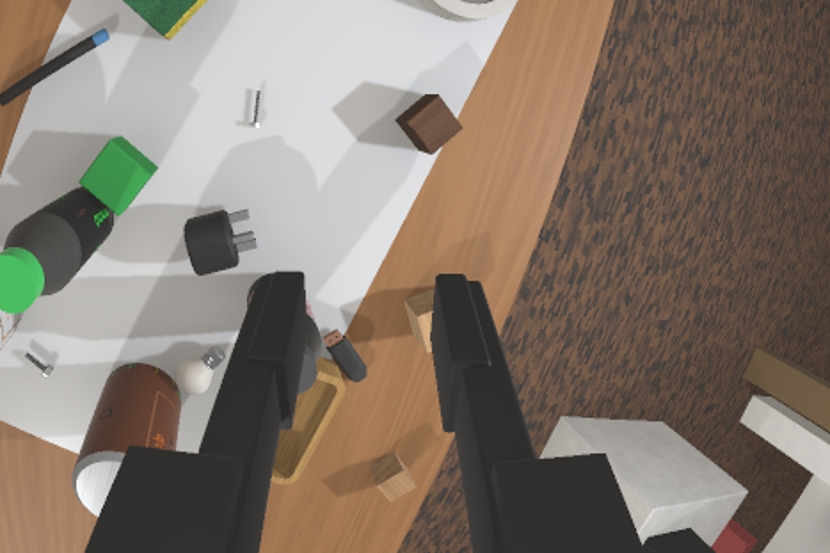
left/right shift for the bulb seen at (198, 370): Left by 13.3 cm
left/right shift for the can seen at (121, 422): Left by 16.4 cm
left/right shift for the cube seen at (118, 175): Left by 16.4 cm
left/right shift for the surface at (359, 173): Left by 1.0 cm
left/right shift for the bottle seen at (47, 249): Left by 16.7 cm
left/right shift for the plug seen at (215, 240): Left by 10.2 cm
